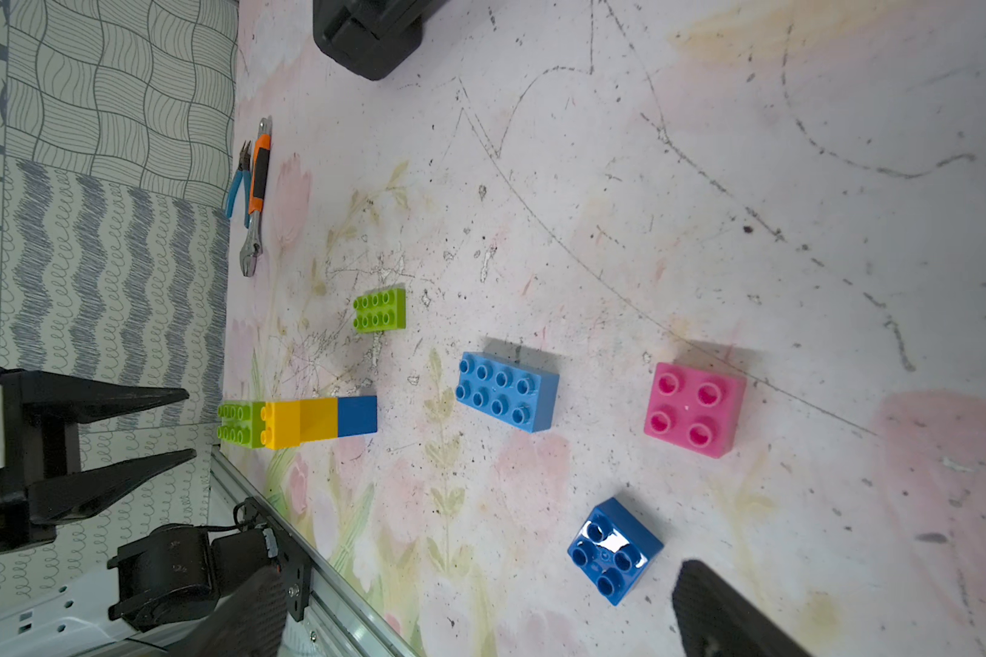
Q: With x counting up from the image's left edge, would assigning the yellow brick seen at (280, 413)'s x to the pink square by mistake give an x that is too small or too large? Return JSON.
A: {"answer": "too small"}
Q: Going sideways from the right border of the picture to the pink square, would the path cross the yellow brick seen at (280, 413)'s horizontal position? Return JSON.
A: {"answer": "no"}
Q: If the arm drove the camera straight at either of the yellow brick seen at (280, 413) or the pink square at the same speed, which would leave more time to stop before impact? Return JSON.
A: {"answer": "the yellow brick"}
